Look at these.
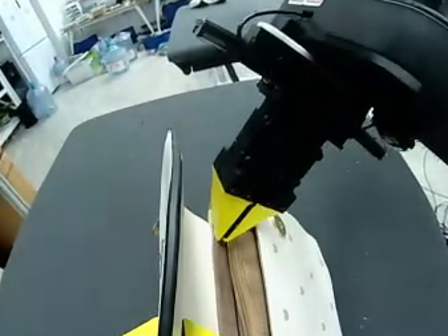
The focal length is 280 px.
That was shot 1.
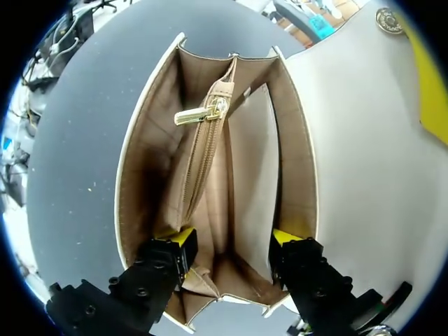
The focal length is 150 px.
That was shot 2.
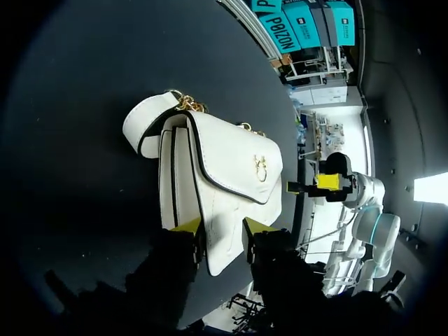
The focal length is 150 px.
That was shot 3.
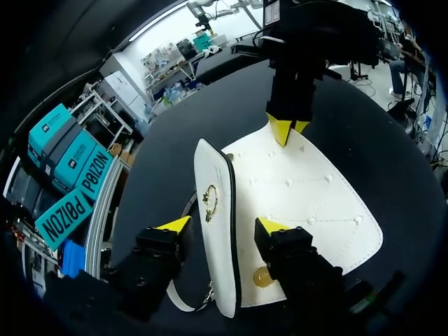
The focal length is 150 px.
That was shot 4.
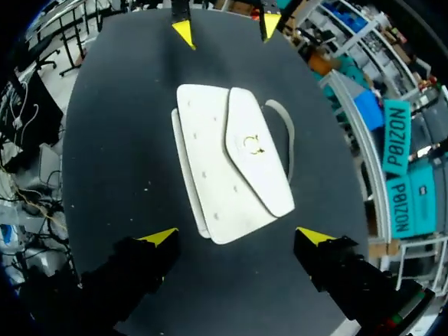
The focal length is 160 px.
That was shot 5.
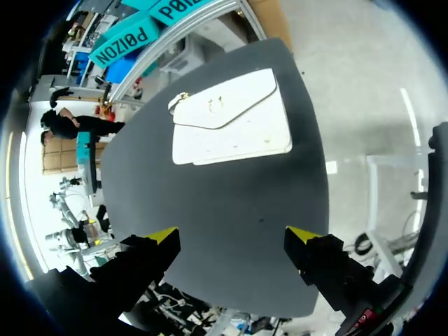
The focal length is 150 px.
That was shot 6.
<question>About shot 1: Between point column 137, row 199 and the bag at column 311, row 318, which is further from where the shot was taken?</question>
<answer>point column 137, row 199</answer>
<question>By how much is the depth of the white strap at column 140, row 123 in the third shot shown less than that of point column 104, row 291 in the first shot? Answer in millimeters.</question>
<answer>225 mm</answer>
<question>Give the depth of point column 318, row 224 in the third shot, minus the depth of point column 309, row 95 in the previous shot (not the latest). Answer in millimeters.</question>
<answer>3366 mm</answer>
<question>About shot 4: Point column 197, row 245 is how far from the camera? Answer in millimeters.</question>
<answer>180 mm</answer>
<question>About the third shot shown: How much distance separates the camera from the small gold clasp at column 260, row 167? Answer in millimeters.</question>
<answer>155 mm</answer>
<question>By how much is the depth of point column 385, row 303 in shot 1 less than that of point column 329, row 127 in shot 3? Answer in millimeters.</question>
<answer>3885 mm</answer>
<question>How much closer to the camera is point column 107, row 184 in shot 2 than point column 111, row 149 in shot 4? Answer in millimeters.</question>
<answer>685 mm</answer>
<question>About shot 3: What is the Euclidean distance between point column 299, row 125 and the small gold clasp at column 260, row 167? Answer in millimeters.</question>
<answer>4226 mm</answer>
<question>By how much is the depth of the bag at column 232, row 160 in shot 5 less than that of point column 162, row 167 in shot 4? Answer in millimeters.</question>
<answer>157 mm</answer>
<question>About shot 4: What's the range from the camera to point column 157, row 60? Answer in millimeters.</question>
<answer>3644 mm</answer>
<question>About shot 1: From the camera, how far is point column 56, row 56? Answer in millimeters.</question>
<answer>3807 mm</answer>
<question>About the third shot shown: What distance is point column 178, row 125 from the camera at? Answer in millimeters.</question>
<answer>104 mm</answer>
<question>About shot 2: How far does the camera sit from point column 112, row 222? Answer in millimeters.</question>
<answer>123 mm</answer>
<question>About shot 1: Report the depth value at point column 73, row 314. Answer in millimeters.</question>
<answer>289 mm</answer>
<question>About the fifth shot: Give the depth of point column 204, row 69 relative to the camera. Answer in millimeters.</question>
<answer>290 mm</answer>
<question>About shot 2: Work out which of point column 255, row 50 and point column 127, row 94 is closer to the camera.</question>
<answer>point column 127, row 94</answer>
